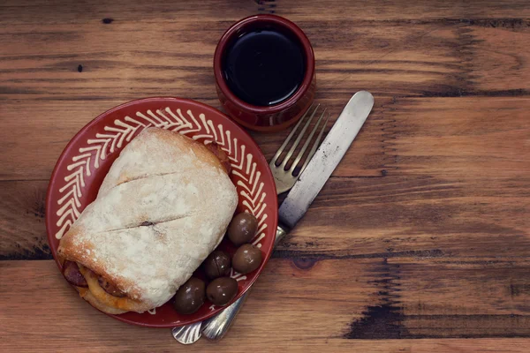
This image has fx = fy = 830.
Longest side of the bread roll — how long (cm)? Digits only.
13.2
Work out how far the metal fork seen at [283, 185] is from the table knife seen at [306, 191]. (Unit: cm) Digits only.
1.8
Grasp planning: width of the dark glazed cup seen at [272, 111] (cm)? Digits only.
6.9
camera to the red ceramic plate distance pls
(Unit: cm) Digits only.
60.4
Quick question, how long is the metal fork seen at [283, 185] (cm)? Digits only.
19.9
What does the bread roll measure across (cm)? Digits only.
8.7
